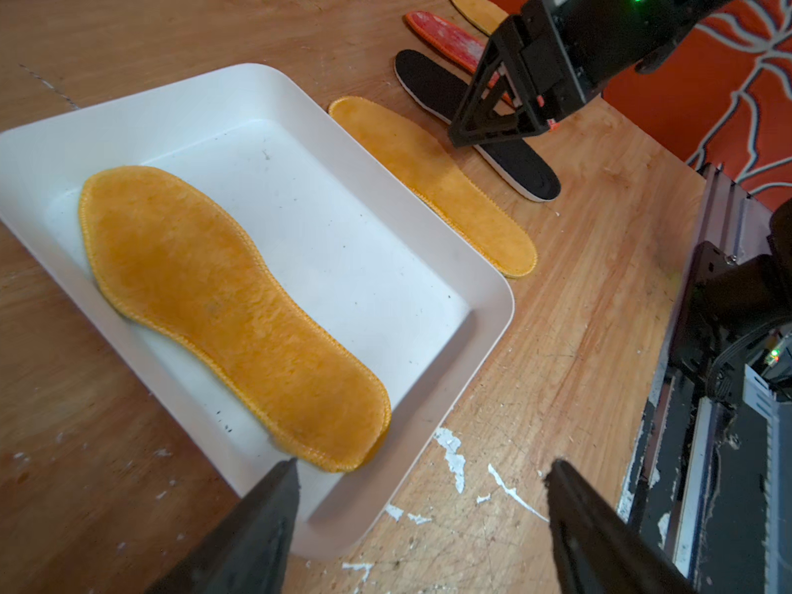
What left-right shift would put the TCP in line with the black insole at pixel (434, 85) in millimetres? -> 20 mm right, approximately.
What left-right shift would put the TCP in line with the amber fleece insole at pixel (180, 271) in millimetres? -> 141 mm left, approximately.
remaining gripper advance to the amber fleece insole at pixel (180, 271) in millimetres? -> The amber fleece insole at pixel (180, 271): 118 mm.
